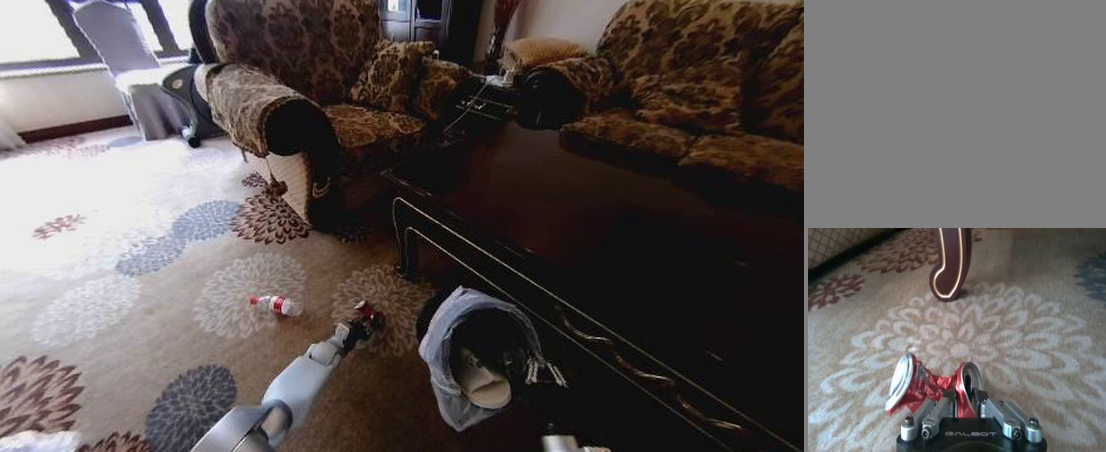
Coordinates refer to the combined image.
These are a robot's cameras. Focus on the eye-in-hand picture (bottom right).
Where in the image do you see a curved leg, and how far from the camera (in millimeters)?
[950,250], 385 millimeters

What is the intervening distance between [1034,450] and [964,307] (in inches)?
12.01

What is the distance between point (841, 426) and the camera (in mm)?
235

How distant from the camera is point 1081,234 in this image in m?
0.68

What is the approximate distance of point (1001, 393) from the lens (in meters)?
0.24

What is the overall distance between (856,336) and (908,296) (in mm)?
150

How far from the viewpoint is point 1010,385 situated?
252 millimetres

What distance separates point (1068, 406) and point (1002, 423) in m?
0.13

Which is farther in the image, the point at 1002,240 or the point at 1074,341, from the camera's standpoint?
the point at 1002,240

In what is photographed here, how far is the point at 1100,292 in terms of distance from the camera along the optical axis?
1.273 ft

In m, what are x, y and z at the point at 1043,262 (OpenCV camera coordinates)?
(0.248, -0.166, 0.528)

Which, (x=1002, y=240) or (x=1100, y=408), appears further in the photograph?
(x=1002, y=240)

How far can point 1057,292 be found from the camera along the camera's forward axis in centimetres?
40.8

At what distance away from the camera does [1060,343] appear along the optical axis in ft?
0.97

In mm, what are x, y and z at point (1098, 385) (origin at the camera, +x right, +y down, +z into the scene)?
(179, 44, 236)

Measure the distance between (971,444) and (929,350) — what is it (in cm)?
21.0

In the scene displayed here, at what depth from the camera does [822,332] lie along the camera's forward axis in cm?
39.7

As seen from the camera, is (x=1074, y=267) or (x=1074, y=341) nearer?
(x=1074, y=341)
